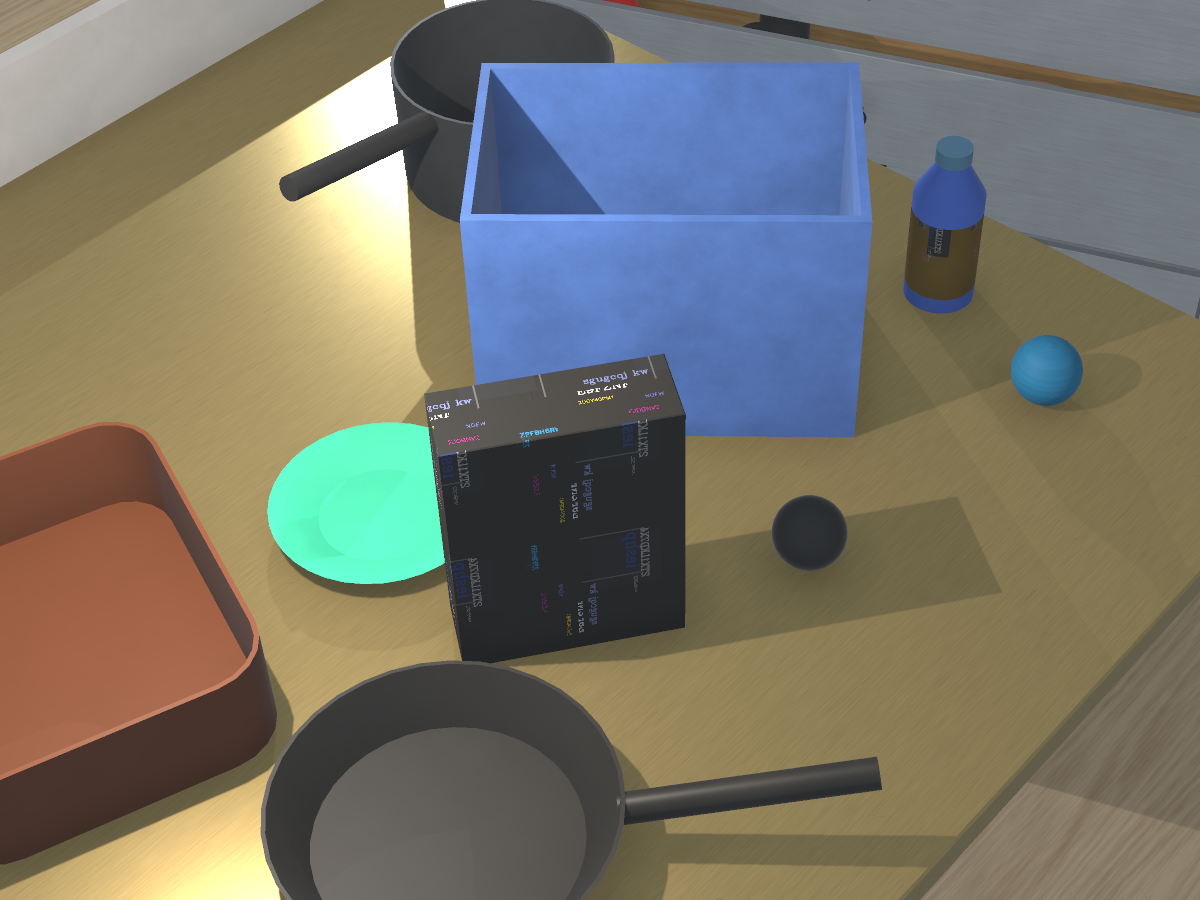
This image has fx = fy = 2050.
measured distance the plate at (360,505) to the box at (562,507): 0.26 metres
farther from camera (the ball at (809,533) vs the point at (1166,187)): The point at (1166,187)
the plate at (360,505) or the box at (562,507) farther away: The plate
distance between the point at (394,863) and the ball at (809,533): 0.39 metres
camera proximity the point at (1099,436) vs the point at (617,24): The point at (1099,436)
the point at (805,151) depth: 1.68 metres
